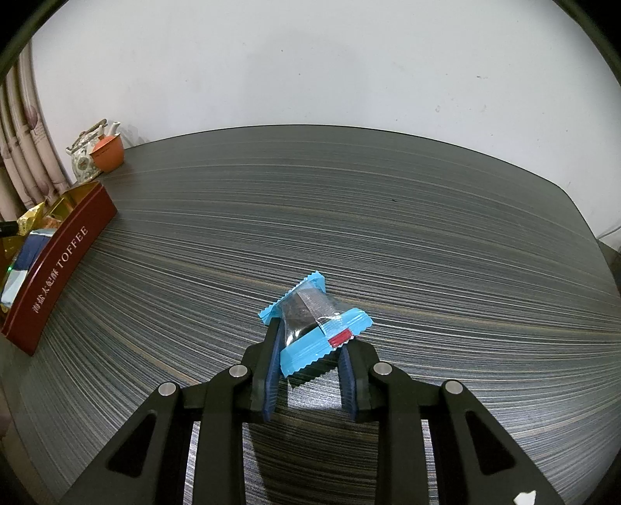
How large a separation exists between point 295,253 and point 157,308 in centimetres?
11.2

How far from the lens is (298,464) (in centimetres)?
8.7

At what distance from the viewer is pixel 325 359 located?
123 mm

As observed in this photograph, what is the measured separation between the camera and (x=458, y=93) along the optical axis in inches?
9.18

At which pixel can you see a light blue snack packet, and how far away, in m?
(314,315), 0.108 m

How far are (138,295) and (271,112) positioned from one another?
0.353 m

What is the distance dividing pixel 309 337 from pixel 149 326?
0.121m

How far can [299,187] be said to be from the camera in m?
0.227

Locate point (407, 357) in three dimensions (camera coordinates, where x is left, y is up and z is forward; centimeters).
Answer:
(-5.6, -5.2, 11.9)

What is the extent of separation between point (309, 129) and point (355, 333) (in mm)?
337

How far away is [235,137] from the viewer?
34.5cm

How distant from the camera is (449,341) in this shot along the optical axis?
0.121 meters

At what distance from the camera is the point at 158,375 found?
117 mm

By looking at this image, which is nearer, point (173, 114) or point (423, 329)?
point (423, 329)

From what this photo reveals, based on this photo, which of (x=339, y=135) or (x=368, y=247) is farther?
(x=339, y=135)

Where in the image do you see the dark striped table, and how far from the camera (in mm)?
(388, 214), 195 mm

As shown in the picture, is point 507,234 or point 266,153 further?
point 266,153

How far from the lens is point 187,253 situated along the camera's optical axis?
0.181 meters

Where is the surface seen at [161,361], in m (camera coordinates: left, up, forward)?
(0.094, -0.063, 0.124)
